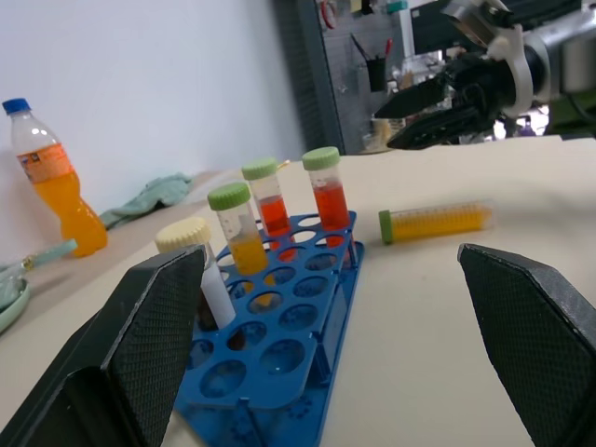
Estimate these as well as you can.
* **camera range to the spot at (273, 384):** 19.7 centimetres.
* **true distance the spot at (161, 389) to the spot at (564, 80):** 36.6 centimetres.
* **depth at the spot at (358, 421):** 21.3 centimetres.
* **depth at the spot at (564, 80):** 29.9 centimetres.
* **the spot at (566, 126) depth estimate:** 32.8 centimetres.
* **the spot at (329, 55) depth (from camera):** 122.9 centimetres.
